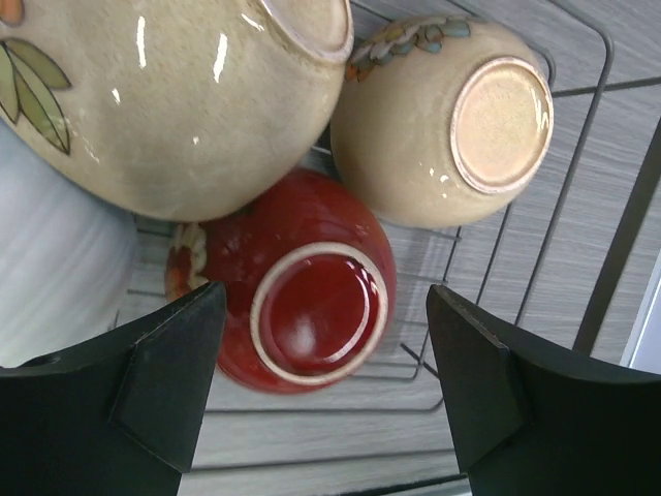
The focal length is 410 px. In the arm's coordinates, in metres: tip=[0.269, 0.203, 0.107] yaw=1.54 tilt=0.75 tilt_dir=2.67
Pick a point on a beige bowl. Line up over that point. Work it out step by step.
Beige bowl: at (441, 124)
Spot straight below the gripper: (315, 288)
Error right in the picture: about 0.055 m
Error up in the picture: about 0.064 m
Picture right, in the arm's axes = (cos(yaw), sin(yaw)) = (cos(1.54), sin(1.54)) = (0.031, 1.000)
Picture up, in the arm's axes = (-sin(yaw), cos(yaw)) = (-1.000, 0.031)
Move = error right * picture right + error up * picture up = 0.055 * (0.031, 1.000) + 0.064 * (-1.000, 0.031) = (-0.062, 0.057) m
Target = tip + move = (0.269, 0.203) + (-0.062, 0.057) = (0.207, 0.260) m
Length of the move = sqrt((-0.062)^2 + 0.057^2) = 0.084 m
Already lined up (within 0.02 m)? 0.084 >= 0.02, so no
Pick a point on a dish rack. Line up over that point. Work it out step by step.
Dish rack: at (403, 364)
Spot straight below the gripper: (315, 288)
Error right in the picture: about 0.102 m
Error up in the picture: about -0.098 m
Picture right, in the arm's axes = (cos(yaw), sin(yaw)) = (cos(1.54), sin(1.54)) = (0.031, 1.000)
Picture up, in the arm's axes = (-sin(yaw), cos(yaw)) = (-1.000, 0.031)
Move = error right * picture right + error up * picture up = 0.102 * (0.031, 1.000) + (-0.098) * (-1.000, 0.031) = (0.101, 0.099) m
Target = tip + move = (0.269, 0.203) + (0.101, 0.099) = (0.370, 0.302) m
Length of the move = sqrt(0.101^2 + 0.099^2) = 0.141 m
Already lined up (within 0.02 m)? 0.141 >= 0.02, so no
